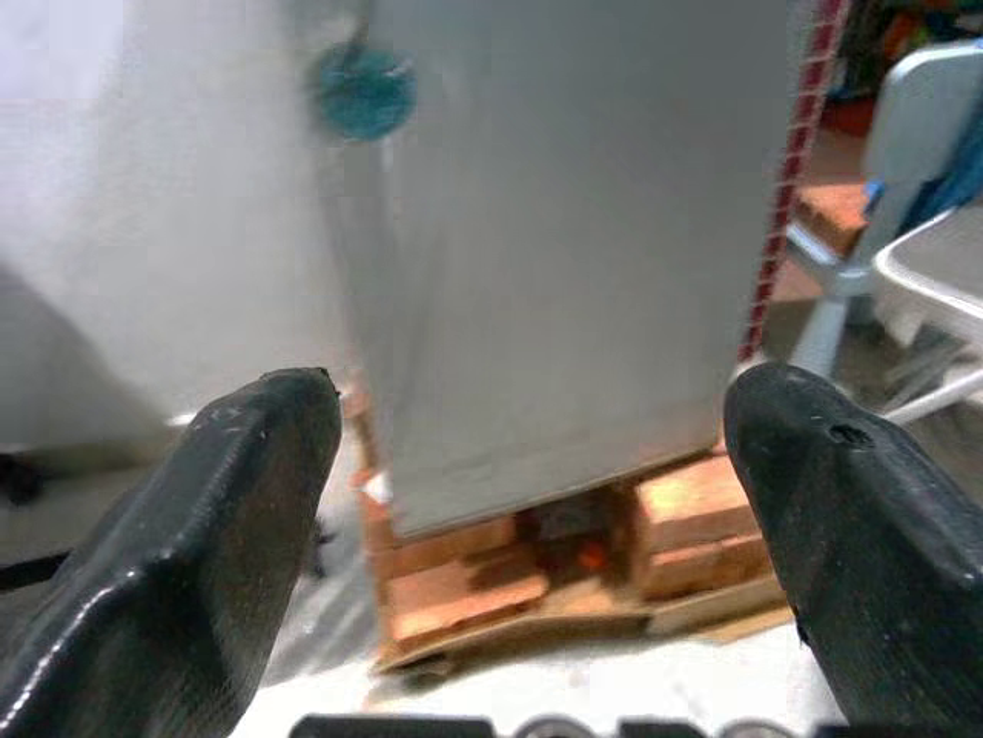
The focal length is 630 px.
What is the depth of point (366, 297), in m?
0.559
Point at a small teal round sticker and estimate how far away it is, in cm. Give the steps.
Location: (366, 88)
Edge pixels: (318, 93), (415, 93)
Size in the image = 415 - 318 = 97 px
Real size ~ 7.1 cm
Depth = focal length * real size / size in the image = 630 * 7.1 / 97 = 46.1 cm
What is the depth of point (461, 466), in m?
0.725
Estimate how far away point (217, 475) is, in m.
0.066
